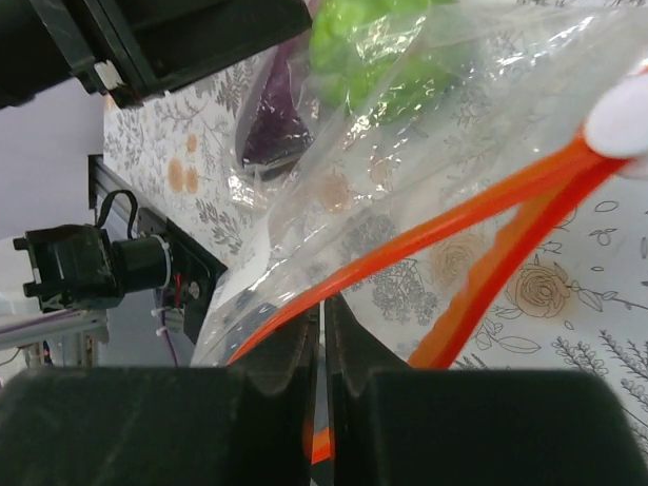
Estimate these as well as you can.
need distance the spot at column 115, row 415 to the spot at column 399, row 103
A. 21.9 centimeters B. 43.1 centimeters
A.

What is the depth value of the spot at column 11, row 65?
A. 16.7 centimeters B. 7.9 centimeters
A.

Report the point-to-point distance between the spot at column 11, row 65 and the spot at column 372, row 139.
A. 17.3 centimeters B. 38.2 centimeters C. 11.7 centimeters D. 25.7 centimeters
A.

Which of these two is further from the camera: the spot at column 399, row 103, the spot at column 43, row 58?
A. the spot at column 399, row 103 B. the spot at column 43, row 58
A.

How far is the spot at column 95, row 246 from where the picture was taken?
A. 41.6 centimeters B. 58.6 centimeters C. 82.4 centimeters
A.

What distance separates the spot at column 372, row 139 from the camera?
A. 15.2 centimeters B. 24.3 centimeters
B.

